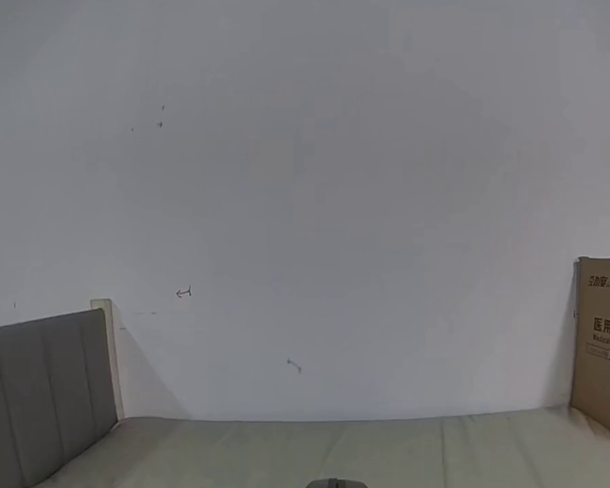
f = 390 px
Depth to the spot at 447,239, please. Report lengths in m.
That's 1.104 meters.
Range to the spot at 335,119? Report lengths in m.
That's 1.155 meters.
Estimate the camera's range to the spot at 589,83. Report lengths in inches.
I'd say 43.3 inches.
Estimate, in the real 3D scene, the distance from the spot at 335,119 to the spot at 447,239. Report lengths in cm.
Around 49.4 centimeters.
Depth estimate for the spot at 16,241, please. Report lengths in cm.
Somewhere near 121.3 centimeters.
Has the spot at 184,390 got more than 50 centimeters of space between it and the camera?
yes
